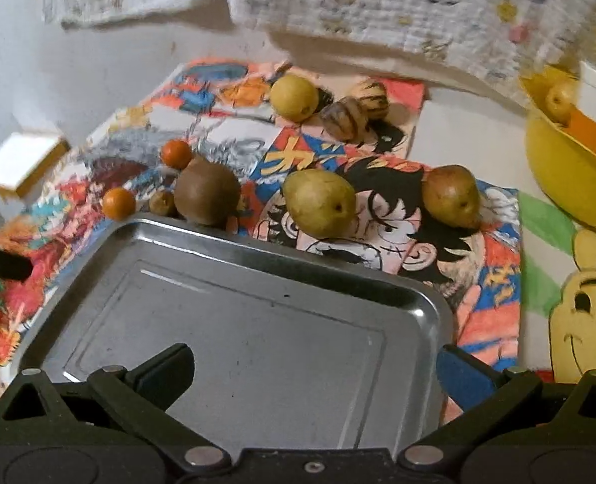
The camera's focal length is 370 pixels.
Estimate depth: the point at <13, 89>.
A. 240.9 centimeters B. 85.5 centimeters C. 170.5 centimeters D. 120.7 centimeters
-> B
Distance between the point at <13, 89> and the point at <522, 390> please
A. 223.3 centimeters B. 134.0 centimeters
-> B
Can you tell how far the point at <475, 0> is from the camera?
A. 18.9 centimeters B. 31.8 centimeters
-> B
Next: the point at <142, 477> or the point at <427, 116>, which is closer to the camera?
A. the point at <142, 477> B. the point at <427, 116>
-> A
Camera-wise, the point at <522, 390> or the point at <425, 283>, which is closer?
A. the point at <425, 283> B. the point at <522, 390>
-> B
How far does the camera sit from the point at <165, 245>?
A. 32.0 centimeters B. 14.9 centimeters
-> A
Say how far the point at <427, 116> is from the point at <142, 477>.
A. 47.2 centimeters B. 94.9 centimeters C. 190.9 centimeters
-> A
